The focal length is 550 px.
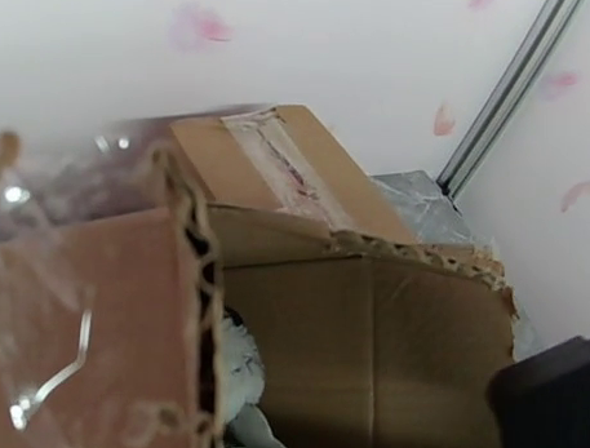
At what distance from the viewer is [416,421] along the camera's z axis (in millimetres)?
215

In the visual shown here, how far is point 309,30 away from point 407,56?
14.4 cm

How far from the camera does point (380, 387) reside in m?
0.223

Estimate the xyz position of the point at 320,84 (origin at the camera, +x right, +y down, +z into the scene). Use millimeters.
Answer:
(29, -142, 543)

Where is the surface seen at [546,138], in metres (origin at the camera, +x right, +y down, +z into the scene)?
(0.352, -0.126, 0.683)

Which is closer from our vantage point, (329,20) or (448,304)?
(448,304)

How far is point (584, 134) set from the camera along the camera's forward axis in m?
0.636

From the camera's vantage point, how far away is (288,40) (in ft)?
1.566

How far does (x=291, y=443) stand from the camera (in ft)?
0.778

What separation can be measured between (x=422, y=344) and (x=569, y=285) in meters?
0.571

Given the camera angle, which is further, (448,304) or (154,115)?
(154,115)

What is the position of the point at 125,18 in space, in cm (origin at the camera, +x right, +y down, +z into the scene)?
(-12.1, -15.9, 37.6)

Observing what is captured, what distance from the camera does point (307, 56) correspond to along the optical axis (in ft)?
1.653

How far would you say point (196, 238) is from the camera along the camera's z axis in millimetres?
59

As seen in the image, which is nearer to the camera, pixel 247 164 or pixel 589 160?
pixel 247 164

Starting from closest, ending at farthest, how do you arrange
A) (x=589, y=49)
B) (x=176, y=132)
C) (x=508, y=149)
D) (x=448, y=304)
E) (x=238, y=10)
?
(x=448, y=304)
(x=176, y=132)
(x=238, y=10)
(x=589, y=49)
(x=508, y=149)

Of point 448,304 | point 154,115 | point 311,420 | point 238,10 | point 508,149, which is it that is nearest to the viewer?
point 448,304

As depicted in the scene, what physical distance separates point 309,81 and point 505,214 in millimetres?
387

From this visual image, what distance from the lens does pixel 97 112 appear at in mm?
428

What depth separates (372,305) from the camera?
0.228m

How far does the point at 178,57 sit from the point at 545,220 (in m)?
0.537

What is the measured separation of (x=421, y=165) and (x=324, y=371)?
1.908ft

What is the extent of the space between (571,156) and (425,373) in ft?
1.873
